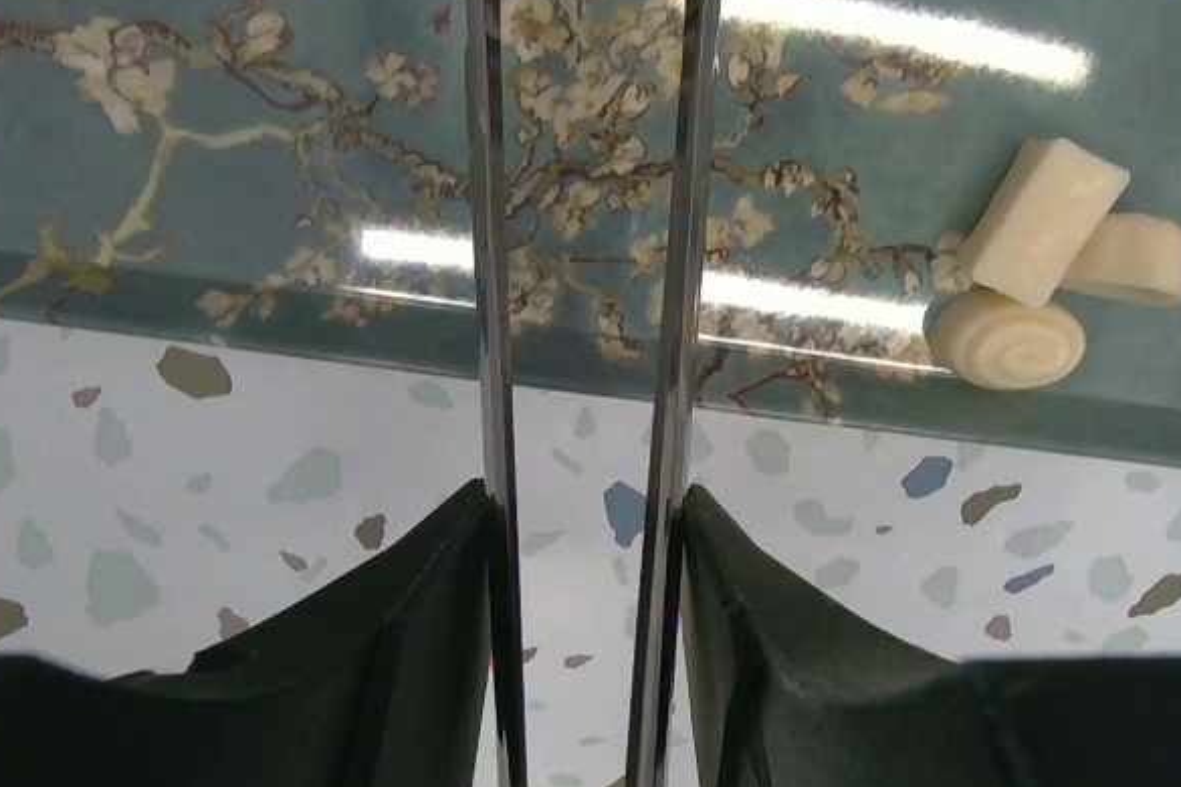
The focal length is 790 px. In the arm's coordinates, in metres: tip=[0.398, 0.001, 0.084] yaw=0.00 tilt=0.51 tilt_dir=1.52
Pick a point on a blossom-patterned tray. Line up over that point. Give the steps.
Blossom-patterned tray: pixel (221, 95)
Going straight down, the gripper lands at: (589, 399)
Offset right in the picture ≈ -0.083 m
Offset up in the picture ≈ 0.071 m
Picture right, in the arm's axes = (cos(yaw), sin(yaw)) = (cos(0.00), sin(0.00)) = (1.000, 0.000)
Picture up, in the arm's axes = (-sin(yaw), cos(yaw)) = (0.000, 1.000)
Move = offset right × picture right + offset up × picture up = -0.083 × (1.000, 0.000) + 0.071 × (0.000, 1.000) = (-0.083, 0.071) m
New position = tip + move = (0.398, 0.001) + (-0.083, 0.071) = (0.315, 0.072) m
Distance to move = √((-0.083)² + 0.071²) = 0.109 m
Lined up before moving (within 0.02 m)? 0.109 ≥ 0.02, so no
